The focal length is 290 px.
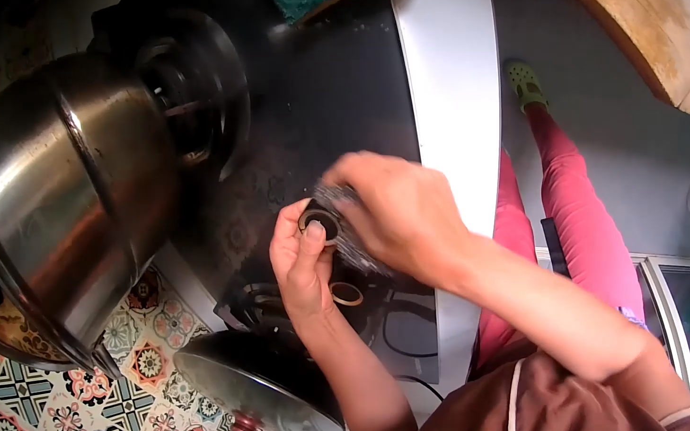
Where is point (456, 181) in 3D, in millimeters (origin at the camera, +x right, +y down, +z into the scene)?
(96, -31, 242)

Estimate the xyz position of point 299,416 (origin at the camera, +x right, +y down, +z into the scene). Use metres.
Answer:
(-0.133, 0.520, 0.627)

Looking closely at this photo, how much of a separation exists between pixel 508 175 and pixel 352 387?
0.734 meters

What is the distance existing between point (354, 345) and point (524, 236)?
455mm

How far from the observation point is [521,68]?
687 mm

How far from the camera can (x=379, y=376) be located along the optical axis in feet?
0.966

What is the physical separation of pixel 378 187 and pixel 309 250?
0.104 m

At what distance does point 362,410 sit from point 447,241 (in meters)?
0.234

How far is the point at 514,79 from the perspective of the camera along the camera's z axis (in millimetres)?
696

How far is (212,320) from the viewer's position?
0.563 meters

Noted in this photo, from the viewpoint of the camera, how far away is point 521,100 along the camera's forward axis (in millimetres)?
725

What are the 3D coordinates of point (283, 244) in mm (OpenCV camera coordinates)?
(-62, 28, 286)

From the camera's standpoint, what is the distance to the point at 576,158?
0.479 metres

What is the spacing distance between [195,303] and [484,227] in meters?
0.568

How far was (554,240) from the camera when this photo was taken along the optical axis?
36.5 centimetres

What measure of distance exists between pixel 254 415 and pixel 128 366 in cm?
25.5

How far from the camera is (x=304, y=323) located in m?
0.292

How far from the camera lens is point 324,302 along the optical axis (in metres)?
0.302
